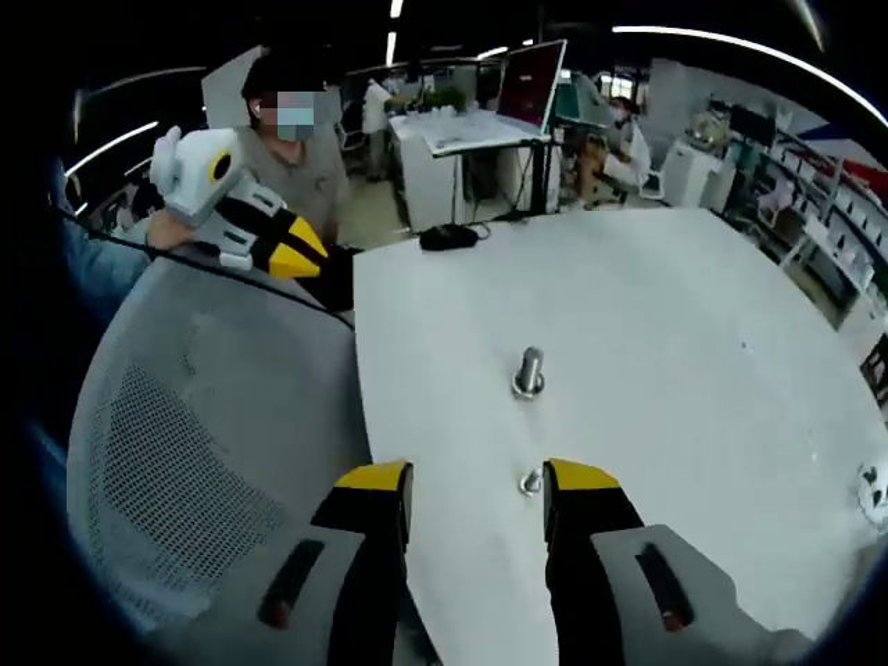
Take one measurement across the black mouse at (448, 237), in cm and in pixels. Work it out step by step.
Physical span ≈ 11.7 cm
Opposite edges: (419, 237), (479, 237)
Apparent span = 479 - 419 = 60 px
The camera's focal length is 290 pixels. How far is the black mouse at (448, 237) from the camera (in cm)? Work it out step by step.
Distance = focal length × physical span / apparent span = 290 × 11.7 / 60 = 56.5 cm
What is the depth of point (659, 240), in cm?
56.2
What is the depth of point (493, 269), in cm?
49.6
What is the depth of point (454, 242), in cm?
54.2
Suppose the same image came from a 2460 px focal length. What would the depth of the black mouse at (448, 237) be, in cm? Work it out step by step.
Distance = focal length × physical span / apparent span = 2460 × 11.7 / 60 = 479.7 cm
